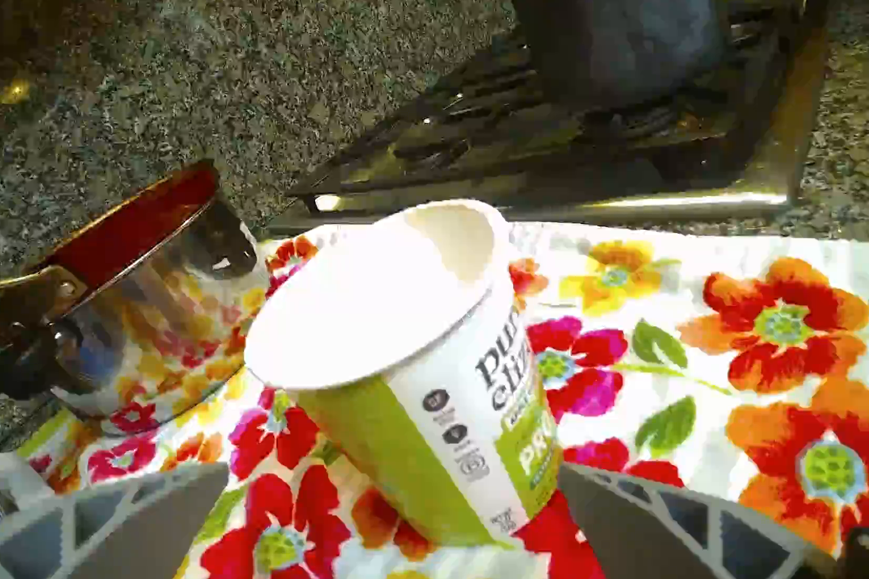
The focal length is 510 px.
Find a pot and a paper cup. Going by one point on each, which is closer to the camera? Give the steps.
Pot: at (631, 24), depth ≈ 29.6 cm
Paper cup: at (440, 430), depth ≈ 13.4 cm
Depths: 13.4 < 29.6
Answer: paper cup
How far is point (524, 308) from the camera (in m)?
0.264
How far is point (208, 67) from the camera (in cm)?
58.1
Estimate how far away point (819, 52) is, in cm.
34.7
